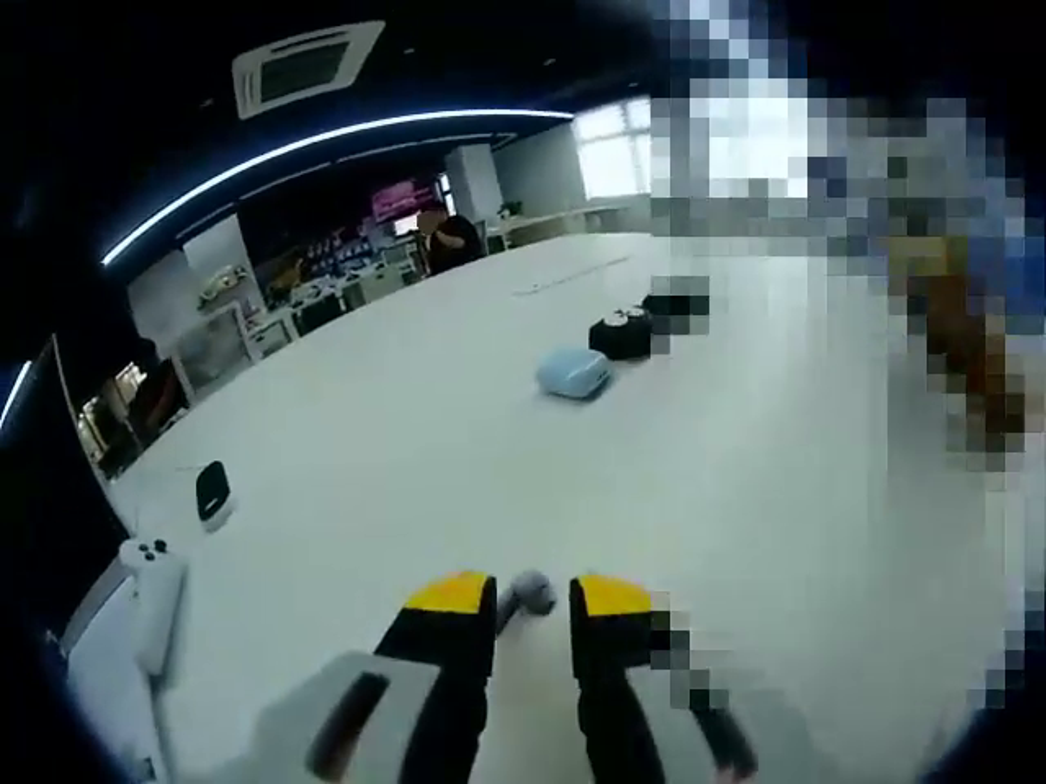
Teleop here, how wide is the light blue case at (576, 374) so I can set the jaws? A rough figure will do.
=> 2 in.
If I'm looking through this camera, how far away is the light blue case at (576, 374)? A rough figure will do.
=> 9 in.
